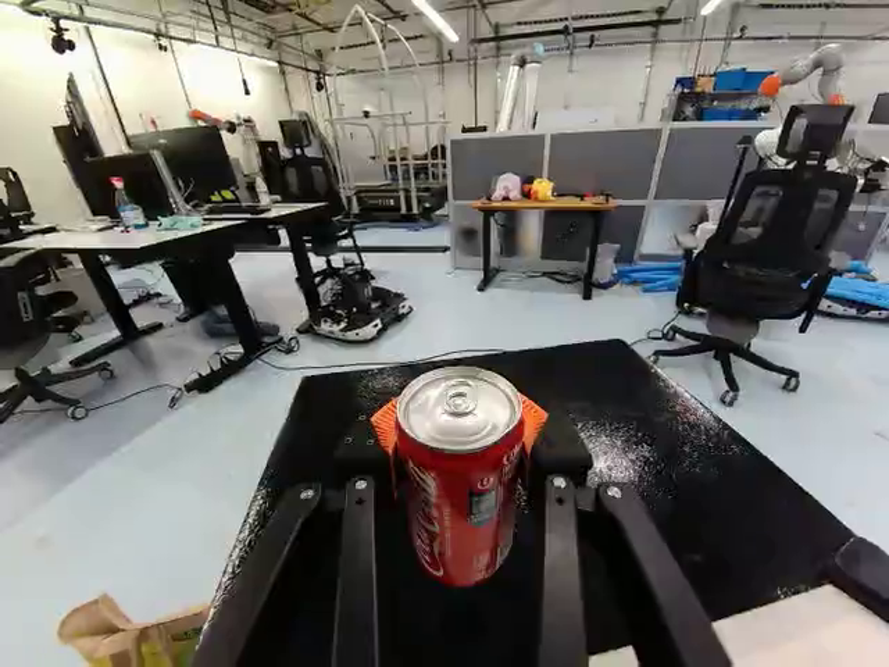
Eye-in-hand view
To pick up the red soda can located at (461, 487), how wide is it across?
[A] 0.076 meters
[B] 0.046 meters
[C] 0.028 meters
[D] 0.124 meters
B

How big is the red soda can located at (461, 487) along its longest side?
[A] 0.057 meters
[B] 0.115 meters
B

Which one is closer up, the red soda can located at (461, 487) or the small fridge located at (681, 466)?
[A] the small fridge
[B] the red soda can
B

